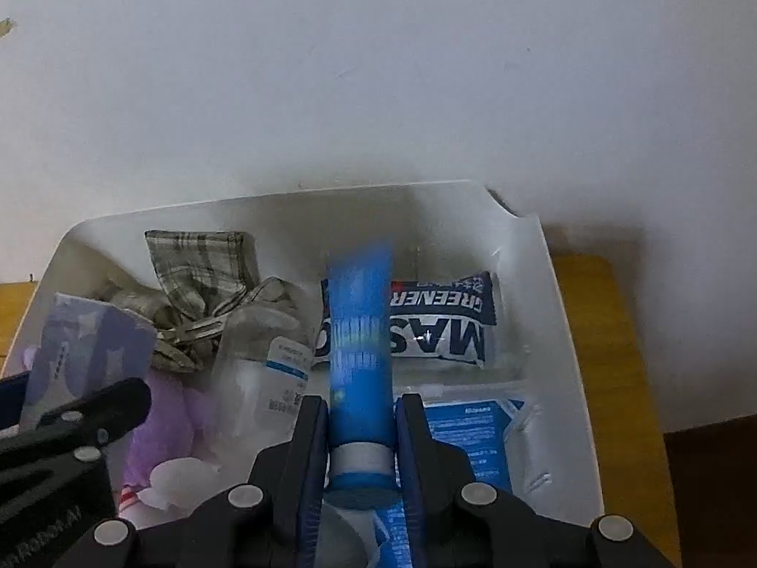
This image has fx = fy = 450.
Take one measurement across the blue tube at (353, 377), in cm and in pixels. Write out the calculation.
Real size ≈ 1.6 cm
Endpoints: (330, 377), (391, 377)
Size in pixels = 391 - 330 = 61 px
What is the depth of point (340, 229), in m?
0.295
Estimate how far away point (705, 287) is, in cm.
37.1
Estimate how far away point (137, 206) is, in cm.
30.7
